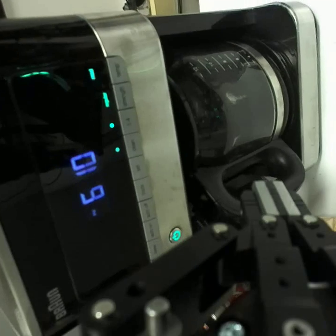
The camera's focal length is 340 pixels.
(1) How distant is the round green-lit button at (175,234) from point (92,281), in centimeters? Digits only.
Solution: 6.9
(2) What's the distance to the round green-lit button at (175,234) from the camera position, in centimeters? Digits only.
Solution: 26.9
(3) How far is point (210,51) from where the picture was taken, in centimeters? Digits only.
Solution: 33.9
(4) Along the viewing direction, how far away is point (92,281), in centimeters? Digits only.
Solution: 23.7
